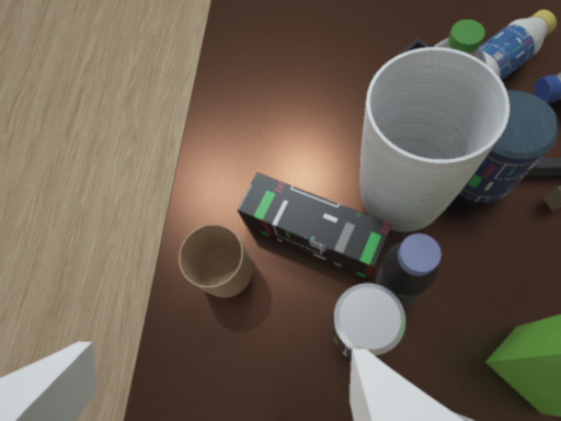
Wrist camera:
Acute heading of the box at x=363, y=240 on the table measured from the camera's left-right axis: 26 degrees
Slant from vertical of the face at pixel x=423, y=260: 90 degrees
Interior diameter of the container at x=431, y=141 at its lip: 10.1 centimetres
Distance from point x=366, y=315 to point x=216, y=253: 22.0 centimetres
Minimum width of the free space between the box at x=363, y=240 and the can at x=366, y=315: 3.3 centimetres
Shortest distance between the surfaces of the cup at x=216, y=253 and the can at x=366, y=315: 10.2 centimetres
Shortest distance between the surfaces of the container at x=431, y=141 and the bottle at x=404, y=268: 3.7 centimetres
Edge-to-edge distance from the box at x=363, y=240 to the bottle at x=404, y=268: 0.5 centimetres
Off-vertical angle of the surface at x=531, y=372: 0 degrees
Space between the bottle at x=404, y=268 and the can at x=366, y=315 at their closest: 1.3 centimetres
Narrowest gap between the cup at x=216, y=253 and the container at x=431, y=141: 13.7 centimetres
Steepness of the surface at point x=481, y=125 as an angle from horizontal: 90 degrees
